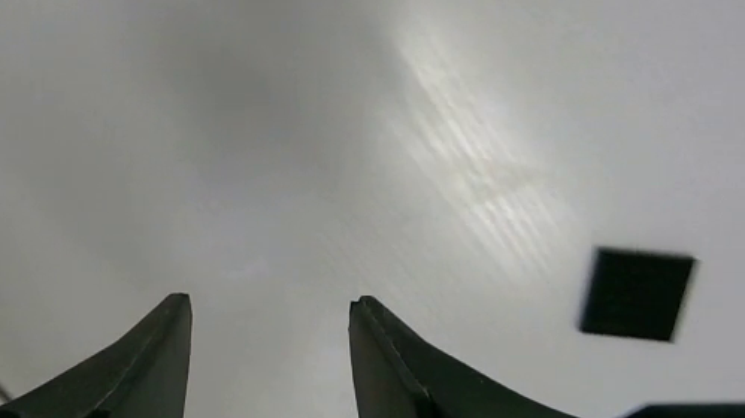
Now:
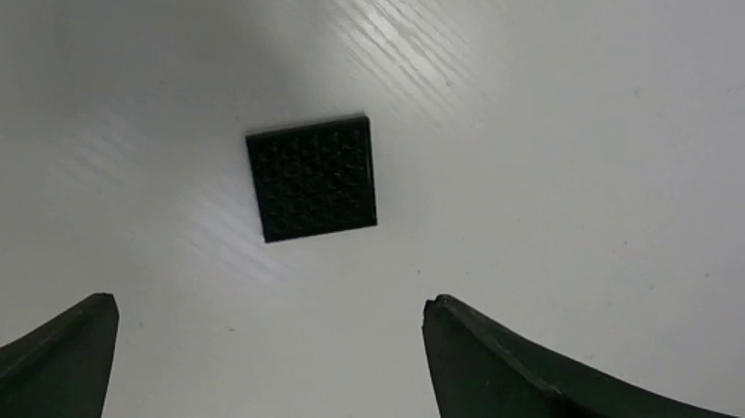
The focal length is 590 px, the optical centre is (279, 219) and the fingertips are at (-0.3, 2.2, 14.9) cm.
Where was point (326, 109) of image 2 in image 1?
[670, 245]
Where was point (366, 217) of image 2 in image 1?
[664, 333]
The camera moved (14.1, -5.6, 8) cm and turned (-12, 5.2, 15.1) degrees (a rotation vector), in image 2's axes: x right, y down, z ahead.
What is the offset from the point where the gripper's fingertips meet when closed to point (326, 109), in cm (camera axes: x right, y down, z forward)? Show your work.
In image 1: (670, 245)
Lens distortion: small
With the camera's turn undone = (670, 245) rotated by (12, -5.2, -15.1) degrees = (585, 29)
Parallax in x = 585 - 326 = 259 px
Pixels from centre = 585 - 279 = 306 px
Depth = (focal length * move right - pixels from centre * move ahead) / parallax = (590 * 14.1 - 306 * 8) / 259 = (8319 - 2448) / 259 = 5871 / 259 = 22.7 cm
Right of the camera = (x - centre x) * depth / focal length = (326 - 279) * 22.7 / 590 = 1.8 cm
Down from the camera = (y - centre y) * depth / focal length = (109 - 219) * 22.7 / 590 = -4.2 cm
From the fingertips = (right, down, depth) - fingertips = (1.8, -4.2, 22.7) - (-0.3, 2.2, 14.9) = (2.1, -6.4, 7.8) cm
Is that point where the fingertips would close? no
